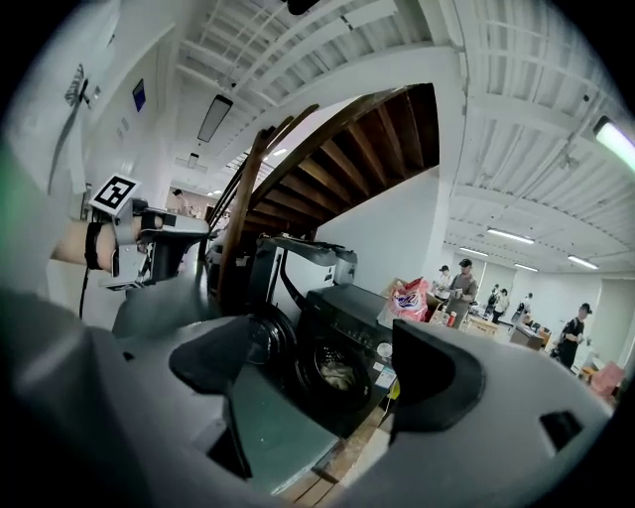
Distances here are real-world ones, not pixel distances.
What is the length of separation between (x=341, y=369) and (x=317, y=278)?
25.99 inches

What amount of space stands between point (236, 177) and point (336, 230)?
1.794m

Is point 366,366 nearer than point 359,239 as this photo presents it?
Yes

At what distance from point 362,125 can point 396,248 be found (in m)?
1.456

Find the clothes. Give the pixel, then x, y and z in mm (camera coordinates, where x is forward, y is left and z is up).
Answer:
(337, 374), at (782, -129, -794)

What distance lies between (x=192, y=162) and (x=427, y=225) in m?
4.630

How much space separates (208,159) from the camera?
303.0cm

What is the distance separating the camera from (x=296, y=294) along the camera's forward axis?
1074mm

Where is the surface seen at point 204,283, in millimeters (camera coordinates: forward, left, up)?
(2113, 1884, -555)

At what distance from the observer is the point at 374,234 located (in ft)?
6.535

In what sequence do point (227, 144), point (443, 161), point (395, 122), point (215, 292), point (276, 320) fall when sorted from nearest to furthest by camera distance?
point (276, 320) → point (395, 122) → point (443, 161) → point (215, 292) → point (227, 144)

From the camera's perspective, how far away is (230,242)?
166.5 cm

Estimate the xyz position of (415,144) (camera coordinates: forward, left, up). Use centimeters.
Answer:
(118.5, -101.2, 109.8)

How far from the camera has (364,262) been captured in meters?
2.041

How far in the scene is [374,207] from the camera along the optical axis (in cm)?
200.9

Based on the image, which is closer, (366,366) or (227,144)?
(366,366)

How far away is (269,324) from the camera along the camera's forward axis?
0.782 meters

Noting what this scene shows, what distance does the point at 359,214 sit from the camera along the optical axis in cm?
215.0
